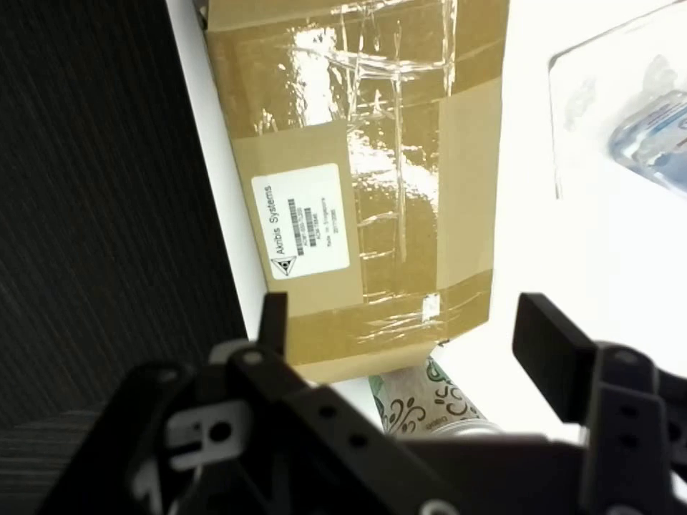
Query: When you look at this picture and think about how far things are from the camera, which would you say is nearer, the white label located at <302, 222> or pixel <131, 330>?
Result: the white label located at <302, 222>
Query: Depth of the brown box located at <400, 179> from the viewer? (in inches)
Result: 12.6 inches
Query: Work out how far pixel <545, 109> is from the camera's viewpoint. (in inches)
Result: 15.5 inches
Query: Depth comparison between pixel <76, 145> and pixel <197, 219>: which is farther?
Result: pixel <197, 219>
